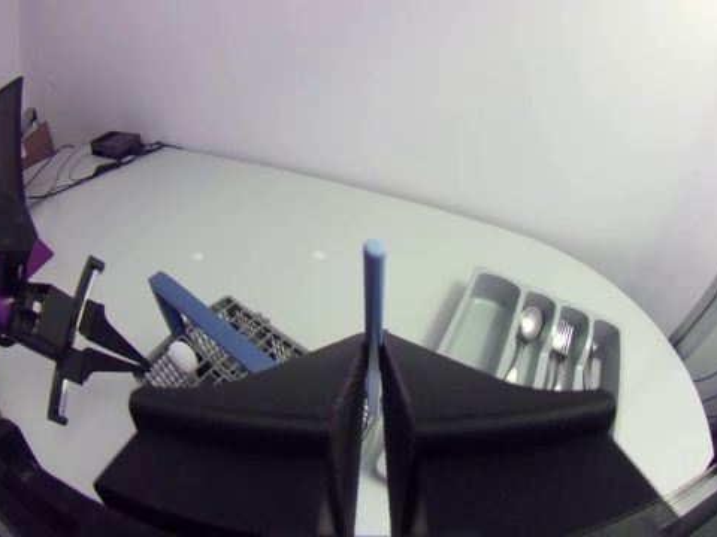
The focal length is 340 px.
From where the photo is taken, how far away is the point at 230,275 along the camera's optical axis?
0.567 metres

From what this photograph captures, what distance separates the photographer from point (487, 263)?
62.6 cm

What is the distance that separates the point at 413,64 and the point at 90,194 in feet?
3.105

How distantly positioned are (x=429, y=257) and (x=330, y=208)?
24.8cm

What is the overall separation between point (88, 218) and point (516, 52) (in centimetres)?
105.5

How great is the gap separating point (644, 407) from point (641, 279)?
1.404ft

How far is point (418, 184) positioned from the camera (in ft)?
2.483

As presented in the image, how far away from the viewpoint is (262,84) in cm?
73.9

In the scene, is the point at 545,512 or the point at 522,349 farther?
the point at 522,349

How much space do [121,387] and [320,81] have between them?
0.716 meters

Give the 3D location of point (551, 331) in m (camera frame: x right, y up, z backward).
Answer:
(0.287, -0.099, -0.444)

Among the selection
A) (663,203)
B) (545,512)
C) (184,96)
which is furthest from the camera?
(184,96)

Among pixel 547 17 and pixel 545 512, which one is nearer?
pixel 545 512

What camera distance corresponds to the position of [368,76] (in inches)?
25.25

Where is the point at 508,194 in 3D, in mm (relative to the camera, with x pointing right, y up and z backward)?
(330, 161, -685)

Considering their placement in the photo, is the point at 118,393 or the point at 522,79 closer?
the point at 118,393

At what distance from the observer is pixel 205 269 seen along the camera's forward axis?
1.880ft

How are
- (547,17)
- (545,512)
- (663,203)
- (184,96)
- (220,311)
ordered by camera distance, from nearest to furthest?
(545,512) < (220,311) < (547,17) < (663,203) < (184,96)

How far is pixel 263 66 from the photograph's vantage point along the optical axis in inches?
27.74

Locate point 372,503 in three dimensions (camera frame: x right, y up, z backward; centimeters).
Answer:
(1.2, -26.2, -31.2)

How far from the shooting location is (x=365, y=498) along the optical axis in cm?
31.6

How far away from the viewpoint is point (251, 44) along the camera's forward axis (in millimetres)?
674

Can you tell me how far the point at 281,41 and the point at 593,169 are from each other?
0.754 meters
